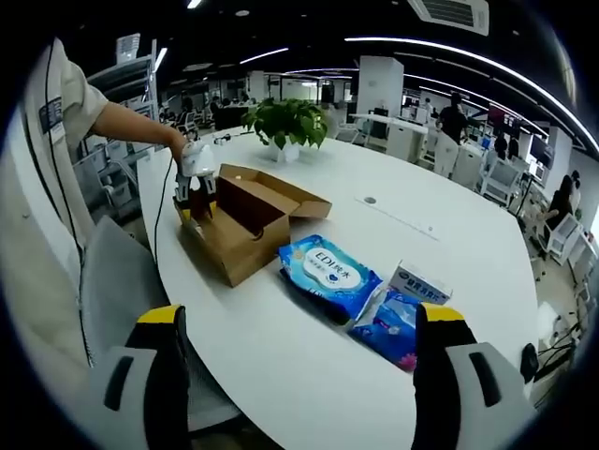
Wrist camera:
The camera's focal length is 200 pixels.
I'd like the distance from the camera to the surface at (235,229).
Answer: 0.477 meters
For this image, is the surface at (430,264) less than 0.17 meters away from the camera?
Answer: no
